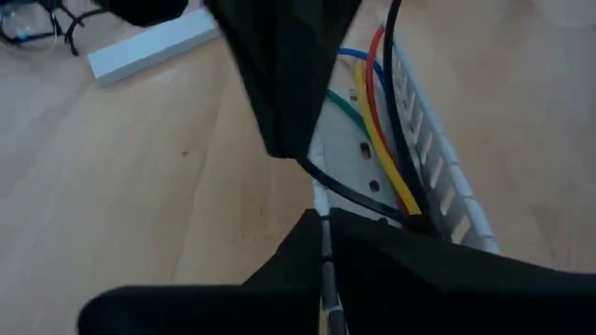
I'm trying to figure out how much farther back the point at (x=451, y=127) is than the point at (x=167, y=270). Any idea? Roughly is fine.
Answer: 35 millimetres
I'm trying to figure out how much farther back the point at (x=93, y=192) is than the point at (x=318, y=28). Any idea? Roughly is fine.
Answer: 103 millimetres
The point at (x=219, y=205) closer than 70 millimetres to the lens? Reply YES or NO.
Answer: NO
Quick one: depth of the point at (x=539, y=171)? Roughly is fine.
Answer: 155 millimetres
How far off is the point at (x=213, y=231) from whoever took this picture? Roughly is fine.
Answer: 158 millimetres
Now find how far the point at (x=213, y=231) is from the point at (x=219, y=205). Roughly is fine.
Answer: 16 millimetres
